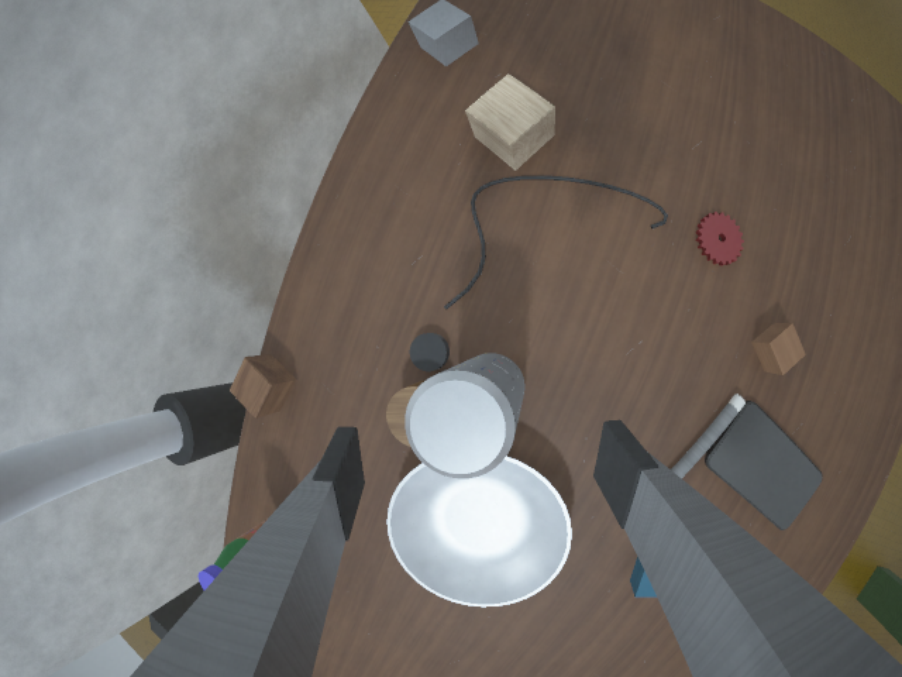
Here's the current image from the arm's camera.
How far should the hand move laterally to line up with the can at 467,416? Use meters.
Answer: 0.001 m left
How should I move, left or right, to get my gripper in line with the block at 512,120?
1: left
2: right
Answer: 2
how far to strafe and how far to raise or lower to aim at the gear
1: 0.203 m left / 0.066 m up
2: 0.203 m right / 0.066 m down
3: 0.203 m right / 0.066 m up
4: 0.203 m left / 0.066 m down
Answer: 3
The cap: nearer than 0.3 m to the end effector's fingertips?
1: No
2: Yes
Answer: 2
To get my fingers lined up with the cube at 778,349, which way and how far do I move sideways?
1: 0.246 m left
2: 0.246 m right
Answer: 2
Does pixel 530,247 lie on the left-hand or right-hand side of the gripper?
1: right
2: left
Answer: 1
